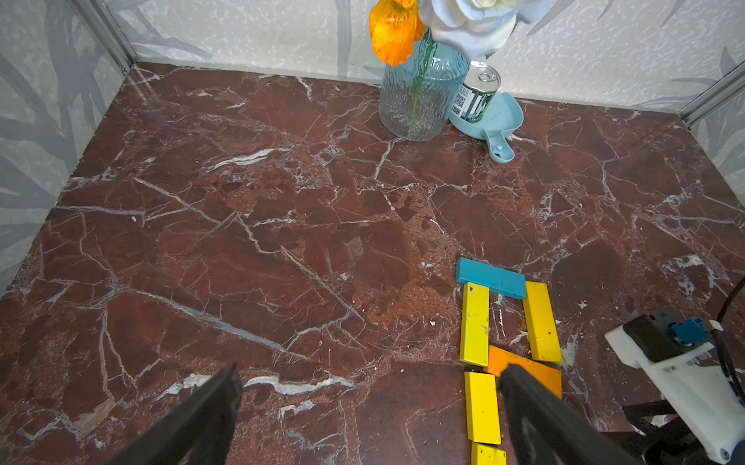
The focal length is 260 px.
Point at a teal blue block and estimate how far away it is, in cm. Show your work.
Location: (503, 281)
Opposite edges: (456, 268), (526, 288)
Size in pixels = √((526 - 456)² + (288 - 268)²) = 73 px
Physical size ≈ 9.5 cm
Distance = focal length × physical size / size in pixels = 260 × 9.5 / 73 = 33.8 cm
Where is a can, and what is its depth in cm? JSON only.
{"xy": [482, 83], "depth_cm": 43.8}
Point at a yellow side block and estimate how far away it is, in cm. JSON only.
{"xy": [474, 326], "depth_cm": 31.6}
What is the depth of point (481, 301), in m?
0.330
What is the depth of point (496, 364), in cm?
30.1
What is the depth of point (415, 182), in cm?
41.4
